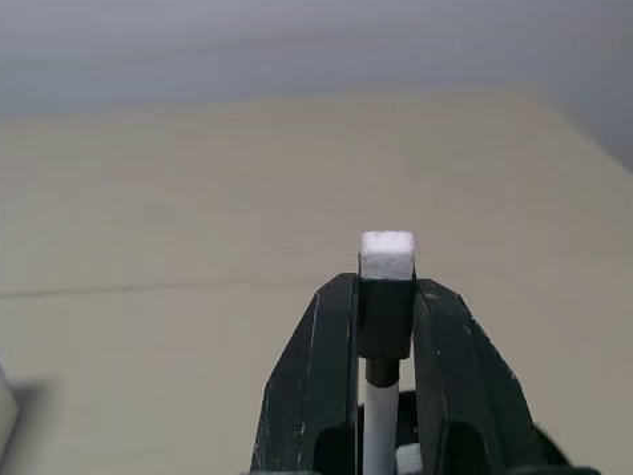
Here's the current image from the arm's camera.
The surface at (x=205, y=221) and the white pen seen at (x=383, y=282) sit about 48.3 cm from each other.
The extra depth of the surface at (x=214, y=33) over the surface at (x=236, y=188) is 60.5 cm.
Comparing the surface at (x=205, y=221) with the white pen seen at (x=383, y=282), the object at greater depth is the surface at (x=205, y=221).
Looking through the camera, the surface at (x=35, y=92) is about 133.3 cm away.
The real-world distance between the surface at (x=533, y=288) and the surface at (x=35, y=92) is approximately 133.2 cm.
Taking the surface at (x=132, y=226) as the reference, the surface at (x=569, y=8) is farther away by 62.2 cm.
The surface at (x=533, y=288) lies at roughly 41.9 cm from the camera.
